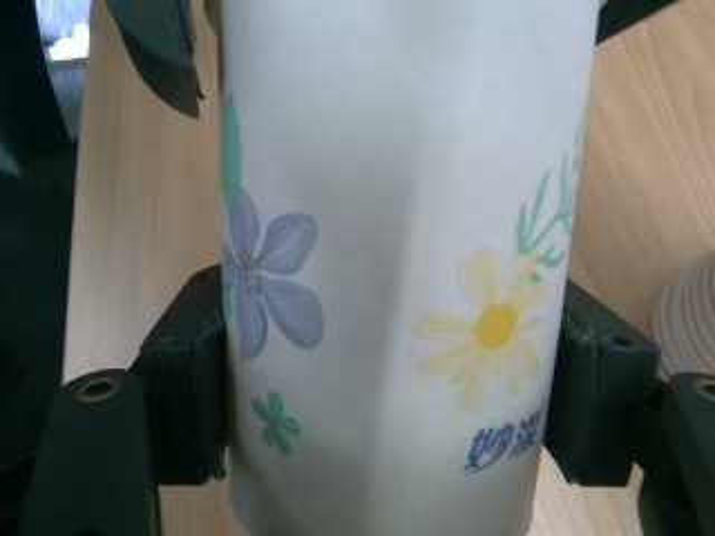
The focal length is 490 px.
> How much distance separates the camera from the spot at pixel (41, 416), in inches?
9.2 inches
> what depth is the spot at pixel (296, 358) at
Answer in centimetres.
6.5 centimetres
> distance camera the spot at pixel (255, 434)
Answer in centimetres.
7.3 centimetres
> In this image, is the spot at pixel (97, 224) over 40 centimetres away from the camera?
No
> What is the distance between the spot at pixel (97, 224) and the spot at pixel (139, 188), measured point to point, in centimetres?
2.7 centimetres
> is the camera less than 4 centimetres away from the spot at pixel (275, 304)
No
